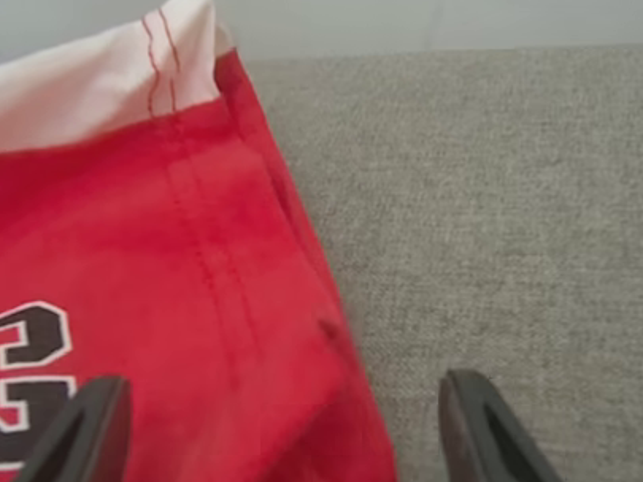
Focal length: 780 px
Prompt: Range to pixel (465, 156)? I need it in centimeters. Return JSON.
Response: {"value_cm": 19}

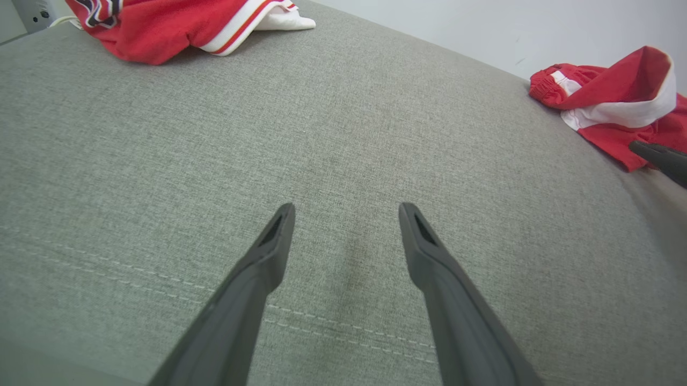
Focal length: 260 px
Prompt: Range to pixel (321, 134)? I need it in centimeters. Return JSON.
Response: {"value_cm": 18}

